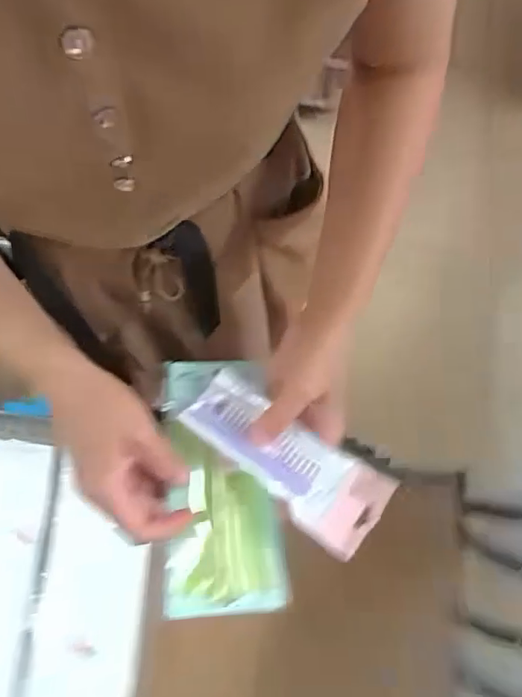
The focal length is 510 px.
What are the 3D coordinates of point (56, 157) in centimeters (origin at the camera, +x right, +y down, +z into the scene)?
(-10.4, -9.7, 25.9)

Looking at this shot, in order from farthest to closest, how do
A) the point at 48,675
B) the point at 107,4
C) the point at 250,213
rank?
1. the point at 48,675
2. the point at 250,213
3. the point at 107,4

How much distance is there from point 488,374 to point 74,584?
1.05 m

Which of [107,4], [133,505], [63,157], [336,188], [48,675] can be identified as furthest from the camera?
[48,675]

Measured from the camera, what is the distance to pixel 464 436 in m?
1.20

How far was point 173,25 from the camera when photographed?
207 mm

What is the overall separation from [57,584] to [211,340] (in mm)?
302

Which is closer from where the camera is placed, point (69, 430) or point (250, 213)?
point (69, 430)

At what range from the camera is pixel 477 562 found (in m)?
0.50

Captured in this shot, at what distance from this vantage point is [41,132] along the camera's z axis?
0.24 metres

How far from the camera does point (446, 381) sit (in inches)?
49.21

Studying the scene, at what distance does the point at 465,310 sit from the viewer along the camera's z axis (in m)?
1.27

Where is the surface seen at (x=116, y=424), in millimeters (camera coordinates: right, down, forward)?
(-95, 50, 337)

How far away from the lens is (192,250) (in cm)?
42.5

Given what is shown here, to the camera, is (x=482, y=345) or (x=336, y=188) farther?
(x=482, y=345)

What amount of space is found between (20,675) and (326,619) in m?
0.31

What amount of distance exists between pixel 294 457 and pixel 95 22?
0.27m

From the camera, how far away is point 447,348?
127.1 centimetres

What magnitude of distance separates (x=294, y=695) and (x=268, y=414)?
0.35m

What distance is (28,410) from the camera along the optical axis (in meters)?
0.61

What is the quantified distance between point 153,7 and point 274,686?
1.877ft

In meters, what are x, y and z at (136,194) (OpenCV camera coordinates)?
(-0.078, -0.096, 0.319)

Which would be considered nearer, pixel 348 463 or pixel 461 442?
pixel 348 463
